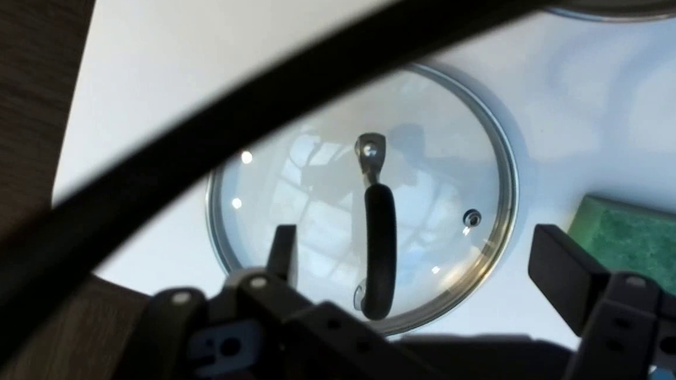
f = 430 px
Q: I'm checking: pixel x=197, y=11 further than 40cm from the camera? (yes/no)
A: No.
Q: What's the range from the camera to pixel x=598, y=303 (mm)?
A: Approx. 99mm.
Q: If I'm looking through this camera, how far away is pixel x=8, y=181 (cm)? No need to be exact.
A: Approx. 91cm.
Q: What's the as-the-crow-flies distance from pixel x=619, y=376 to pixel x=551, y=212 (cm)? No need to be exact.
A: Approx. 20cm.
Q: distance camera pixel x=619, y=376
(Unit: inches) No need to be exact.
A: Approx. 3in.
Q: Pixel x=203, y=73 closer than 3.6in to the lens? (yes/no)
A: No.
